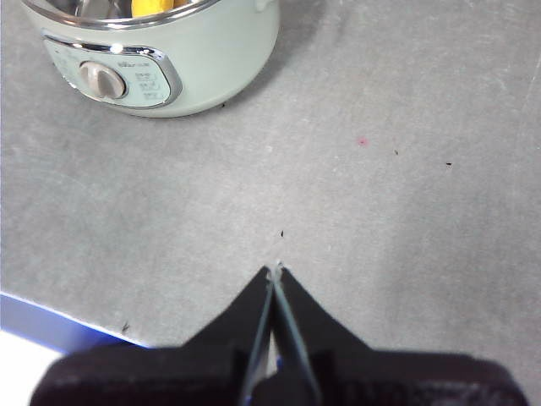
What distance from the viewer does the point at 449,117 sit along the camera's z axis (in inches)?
16.24

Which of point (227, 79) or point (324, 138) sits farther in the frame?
point (324, 138)

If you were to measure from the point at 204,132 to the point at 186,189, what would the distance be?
0.07 metres

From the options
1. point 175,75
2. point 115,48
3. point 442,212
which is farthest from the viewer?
point 442,212

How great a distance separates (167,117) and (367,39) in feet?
0.83

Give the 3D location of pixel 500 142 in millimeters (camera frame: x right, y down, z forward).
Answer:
(233, -62, 399)

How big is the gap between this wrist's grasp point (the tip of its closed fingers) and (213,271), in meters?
0.23

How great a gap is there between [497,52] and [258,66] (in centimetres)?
28.0

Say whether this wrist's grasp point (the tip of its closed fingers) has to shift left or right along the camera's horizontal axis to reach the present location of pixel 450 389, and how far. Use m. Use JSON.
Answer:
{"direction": "right", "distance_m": 0.025}

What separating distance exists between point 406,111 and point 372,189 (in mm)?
103

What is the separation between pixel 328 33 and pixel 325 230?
25.2cm

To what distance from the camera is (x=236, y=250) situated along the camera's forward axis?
36.4 cm

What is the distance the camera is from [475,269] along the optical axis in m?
0.35

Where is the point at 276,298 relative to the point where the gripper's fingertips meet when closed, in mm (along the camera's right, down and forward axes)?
(0, 1, -26)

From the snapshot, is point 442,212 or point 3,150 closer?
point 442,212

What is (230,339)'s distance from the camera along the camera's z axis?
0.08m

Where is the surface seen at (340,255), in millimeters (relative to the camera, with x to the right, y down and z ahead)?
(59, 50, 359)

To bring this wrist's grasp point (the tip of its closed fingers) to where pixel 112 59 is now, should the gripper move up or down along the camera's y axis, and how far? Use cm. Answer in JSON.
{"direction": "up", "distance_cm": 14.4}

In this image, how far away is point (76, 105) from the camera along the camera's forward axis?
1.427 ft

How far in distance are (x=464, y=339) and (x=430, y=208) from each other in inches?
4.76

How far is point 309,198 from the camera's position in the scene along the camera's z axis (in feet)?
1.25

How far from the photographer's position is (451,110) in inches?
16.39

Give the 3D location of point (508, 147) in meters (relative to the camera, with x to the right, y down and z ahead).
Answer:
(0.239, -0.056, 0.396)

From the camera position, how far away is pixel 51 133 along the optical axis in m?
0.42

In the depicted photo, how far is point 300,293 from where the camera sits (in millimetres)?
106

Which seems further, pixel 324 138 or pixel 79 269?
pixel 324 138

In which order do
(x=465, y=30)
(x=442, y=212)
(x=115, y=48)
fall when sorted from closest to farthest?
(x=115, y=48) < (x=442, y=212) < (x=465, y=30)
